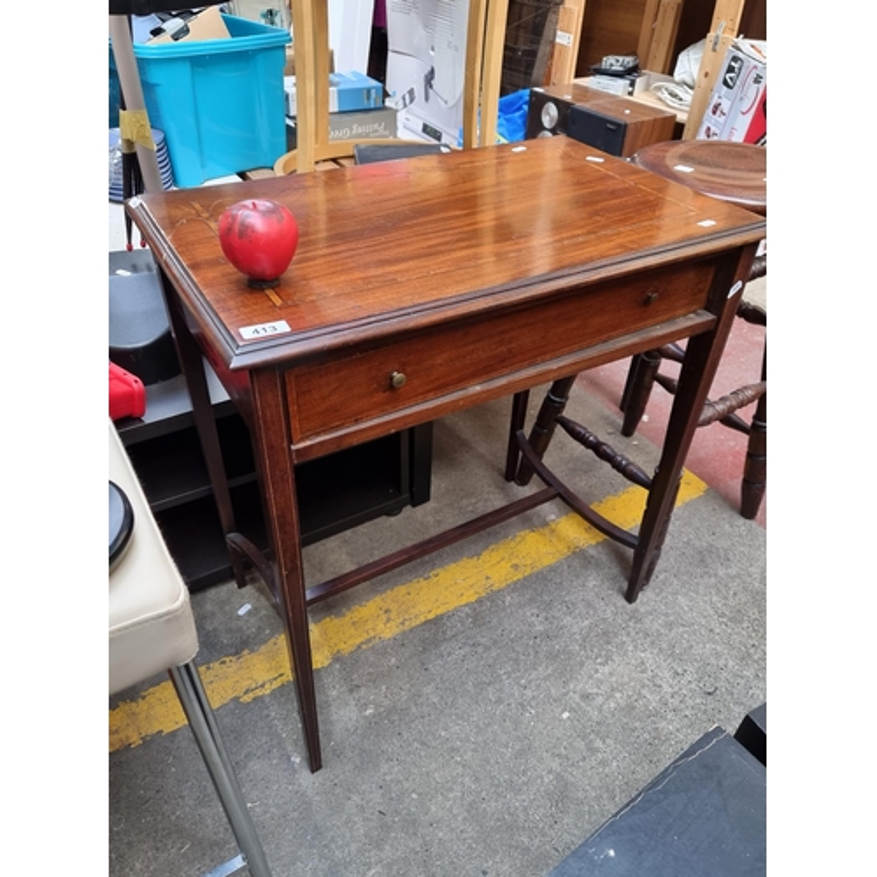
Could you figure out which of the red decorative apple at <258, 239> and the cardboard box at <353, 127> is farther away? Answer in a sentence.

For the red decorative apple at <258, 239> versus the cardboard box at <353, 127>, the deeper object is the cardboard box.

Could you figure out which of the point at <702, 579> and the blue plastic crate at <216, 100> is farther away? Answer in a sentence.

For the point at <702, 579> versus the blue plastic crate at <216, 100>, the deeper object is the blue plastic crate at <216, 100>.

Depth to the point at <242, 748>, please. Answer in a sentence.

From the viewpoint of this photo, the point at <242, 748> is 129 centimeters away.

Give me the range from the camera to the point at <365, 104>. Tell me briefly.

The point at <365, 104> sits 231 centimeters from the camera.

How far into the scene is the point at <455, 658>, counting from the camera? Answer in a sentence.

The point at <455, 658> lies at roughly 140 centimeters from the camera.

